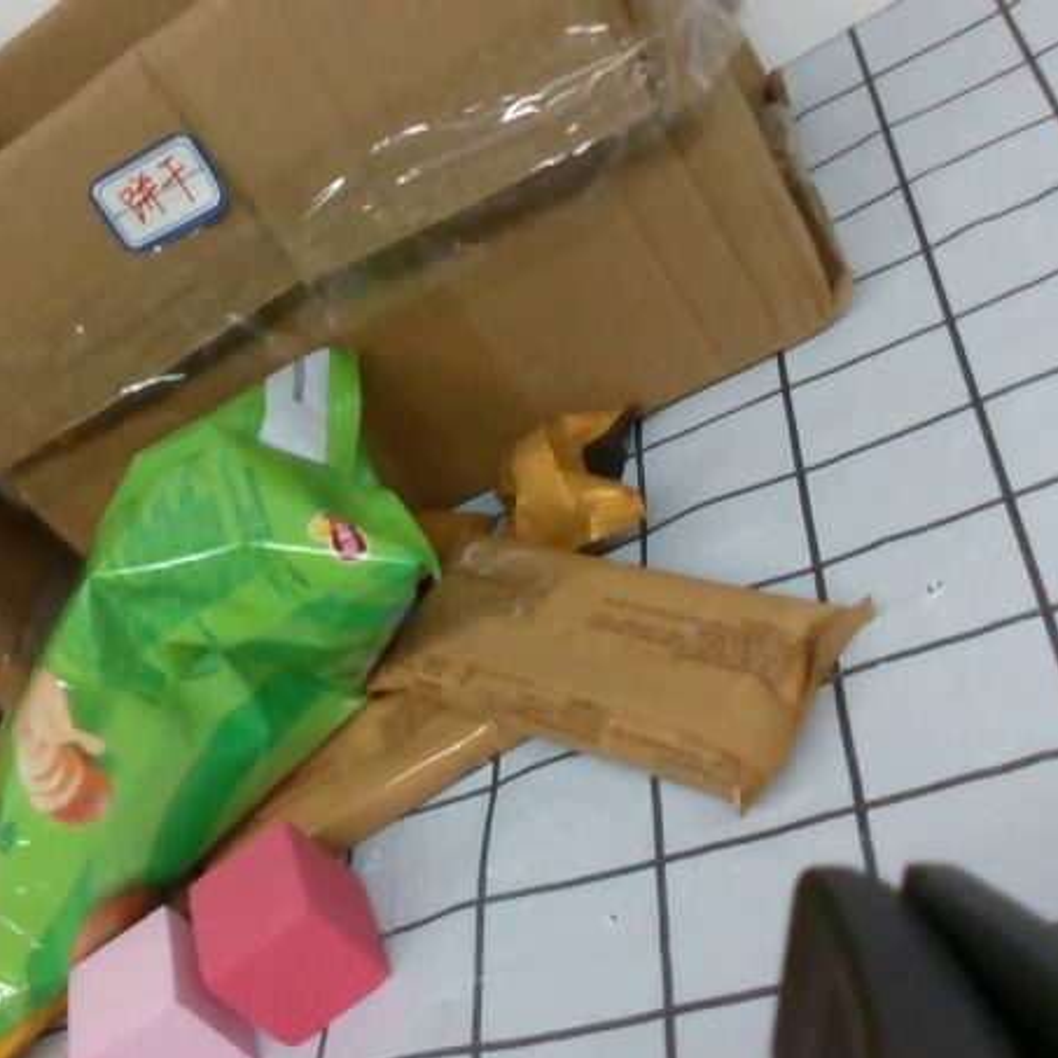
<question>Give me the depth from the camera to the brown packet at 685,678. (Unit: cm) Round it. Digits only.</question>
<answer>35</answer>
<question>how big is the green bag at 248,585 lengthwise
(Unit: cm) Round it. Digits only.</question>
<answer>21</answer>
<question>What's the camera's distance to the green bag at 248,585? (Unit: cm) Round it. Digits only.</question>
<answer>36</answer>
